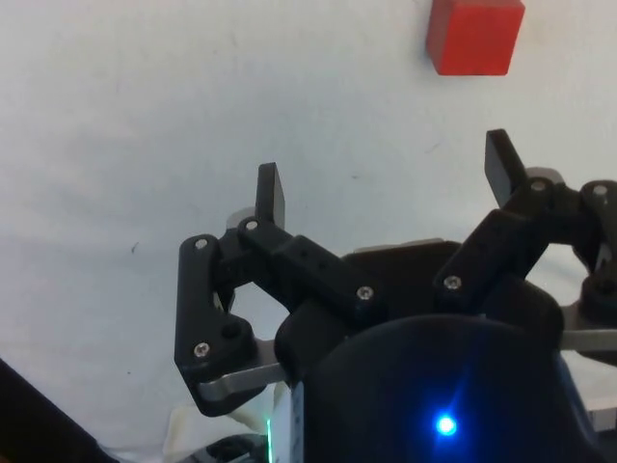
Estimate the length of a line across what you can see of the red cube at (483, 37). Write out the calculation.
Actual span ≈ 6.4 cm
Endpoints: (427, 37), (516, 37)
Apparent span = 516 - 427 = 89 px
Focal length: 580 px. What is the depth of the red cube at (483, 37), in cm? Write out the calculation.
Distance = focal length · actual span / apparent span = 580 · 6.4 / 89 = 41.7 cm
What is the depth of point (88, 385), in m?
0.731
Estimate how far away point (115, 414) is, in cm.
77.8
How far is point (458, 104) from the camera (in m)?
0.484
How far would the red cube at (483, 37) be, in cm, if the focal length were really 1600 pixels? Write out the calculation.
Distance = focal length · actual span / apparent span = 1600 · 6.4 / 89 = 115.1 cm
